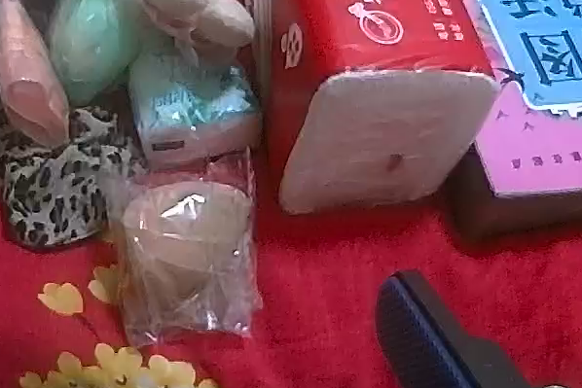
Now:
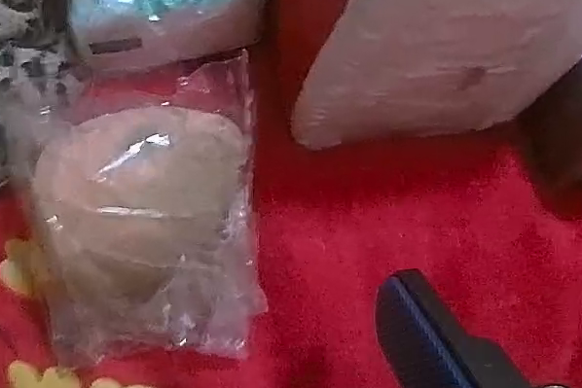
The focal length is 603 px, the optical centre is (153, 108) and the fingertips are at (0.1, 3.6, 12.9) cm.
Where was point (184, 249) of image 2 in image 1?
[213, 262]
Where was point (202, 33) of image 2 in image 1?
[223, 138]
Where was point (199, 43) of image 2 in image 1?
[220, 145]
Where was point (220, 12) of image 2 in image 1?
[234, 125]
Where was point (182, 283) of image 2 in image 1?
[211, 284]
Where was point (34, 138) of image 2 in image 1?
[126, 195]
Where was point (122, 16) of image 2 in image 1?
[172, 126]
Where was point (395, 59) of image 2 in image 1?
[338, 152]
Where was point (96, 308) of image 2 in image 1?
[158, 302]
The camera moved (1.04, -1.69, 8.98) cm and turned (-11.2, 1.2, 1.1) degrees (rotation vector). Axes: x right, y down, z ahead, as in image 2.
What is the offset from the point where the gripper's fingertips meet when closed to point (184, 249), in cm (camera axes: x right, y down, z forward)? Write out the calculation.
Same point in image 1: (213, 262)
Lens distortion: small
Without the rotation = (213, 262) rotated by (11.2, -1.2, -1.1) degrees = (200, 140)
Parallax in y = 140 − 249 = -109 px
Pixels from centre = 140 − 108 = 32 px
Depth = (focal length × move down − pixels from centre × move ahead) ÷ parallax = (603 × (-1.69) − 32 × 8.98) ÷ (-109) = (-1019.07 − 287.36) ÷ (-109) = -1306.43 ÷ (-109) = 12.0 cm
Right of the camera = (x − centre x) × depth ÷ focal length = (184 − 153) × 12.0 ÷ 603 = 0.6 cm
Down from the camera = (y − centre y) × depth ÷ focal length = (249 − 108) × 12.0 ÷ 603 = 2.8 cm
From the fingertips = (right, down, depth) − fingertips = (0.6, 2.8, 12.0) − (0.1, 3.6, 12.9) = (0.5, -0.8, -0.9) cm
Between the fingers? maybe
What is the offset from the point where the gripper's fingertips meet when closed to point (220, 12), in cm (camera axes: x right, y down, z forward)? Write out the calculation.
Same point in image 1: (234, 125)
Lens distortion: small
Without the rotation = (234, 125) rotated by (11.2, -1.2, -1.1) degrees = (221, 5)
Parallax in y = 5 − 12 = -7 px, too small to triangulate
Depth by eye ≈ 15.8 cm
Right of the camera = (x − centre x) × depth ÷ focal length = (220 − 153) × 15.8 ÷ 603 = 1.8 cm
Down from the camera = (y − centre y) × depth ÷ focal length = (12 − 108) × 15.8 ÷ 603 = -2.5 cm
From the fingertips = (right, down, depth) − fingertips = (1.8, -2.5, 15.8) − (0.1, 3.6, 12.9) = (1.7, -6.1, 2.9) cm
Between the fingers? no
